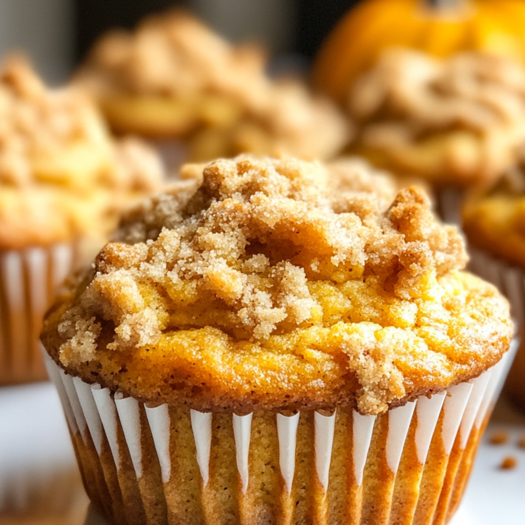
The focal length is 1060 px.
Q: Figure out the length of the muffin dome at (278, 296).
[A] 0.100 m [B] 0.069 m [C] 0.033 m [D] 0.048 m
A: [B]
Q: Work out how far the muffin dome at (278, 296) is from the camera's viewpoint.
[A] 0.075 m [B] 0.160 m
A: [B]
